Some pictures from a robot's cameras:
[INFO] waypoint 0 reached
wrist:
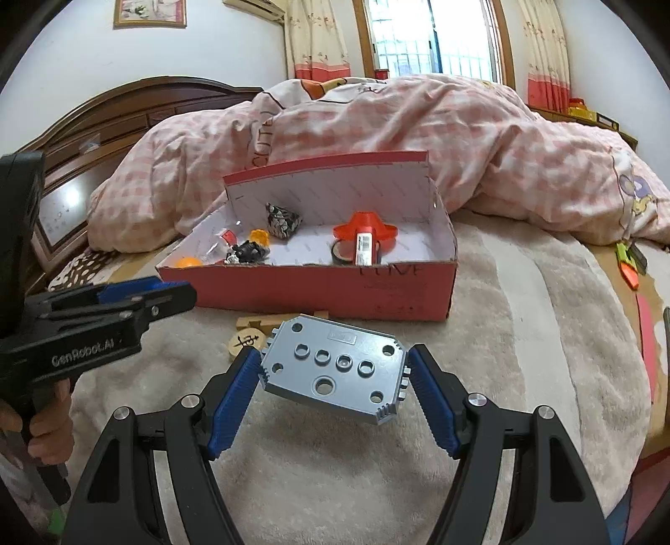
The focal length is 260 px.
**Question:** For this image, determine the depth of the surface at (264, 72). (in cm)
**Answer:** about 161.8 cm

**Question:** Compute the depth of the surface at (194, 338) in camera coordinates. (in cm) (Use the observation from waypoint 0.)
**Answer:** about 20.2 cm

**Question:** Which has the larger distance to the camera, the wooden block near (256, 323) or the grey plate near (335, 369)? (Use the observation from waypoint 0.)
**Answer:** the wooden block

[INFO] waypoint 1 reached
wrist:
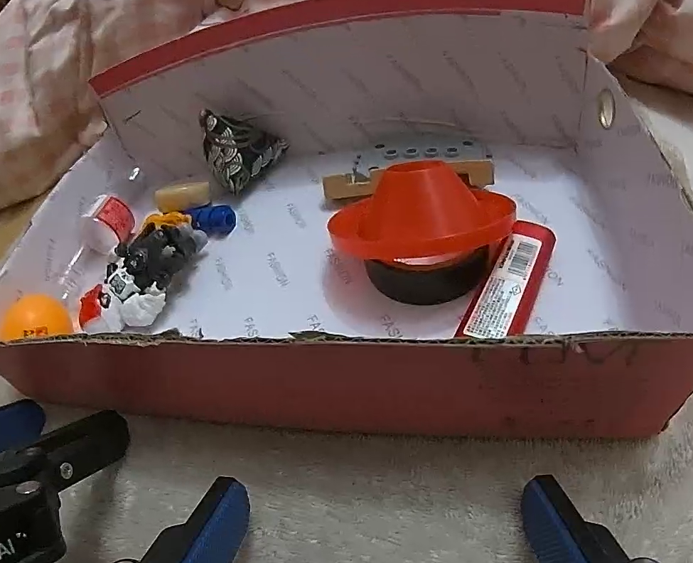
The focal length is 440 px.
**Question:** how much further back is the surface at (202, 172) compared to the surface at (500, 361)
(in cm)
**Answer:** about 17.1 cm

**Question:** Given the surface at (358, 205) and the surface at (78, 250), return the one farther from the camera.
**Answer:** the surface at (78, 250)

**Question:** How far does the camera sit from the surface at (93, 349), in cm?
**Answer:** about 11.8 cm

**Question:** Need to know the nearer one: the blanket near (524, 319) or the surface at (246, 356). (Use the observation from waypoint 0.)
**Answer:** the surface at (246, 356)

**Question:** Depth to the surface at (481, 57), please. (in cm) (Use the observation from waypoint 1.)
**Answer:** about 18.2 cm

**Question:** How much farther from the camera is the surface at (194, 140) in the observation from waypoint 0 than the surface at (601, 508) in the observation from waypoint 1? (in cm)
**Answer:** 23.9 cm

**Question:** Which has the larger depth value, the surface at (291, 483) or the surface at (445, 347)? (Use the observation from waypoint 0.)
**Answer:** the surface at (445, 347)

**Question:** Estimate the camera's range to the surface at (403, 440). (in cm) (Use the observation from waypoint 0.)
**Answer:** about 11.9 cm

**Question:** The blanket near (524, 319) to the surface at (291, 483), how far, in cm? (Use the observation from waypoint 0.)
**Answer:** about 19.7 cm

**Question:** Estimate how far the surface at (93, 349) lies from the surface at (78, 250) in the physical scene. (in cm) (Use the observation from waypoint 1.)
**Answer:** about 11.8 cm

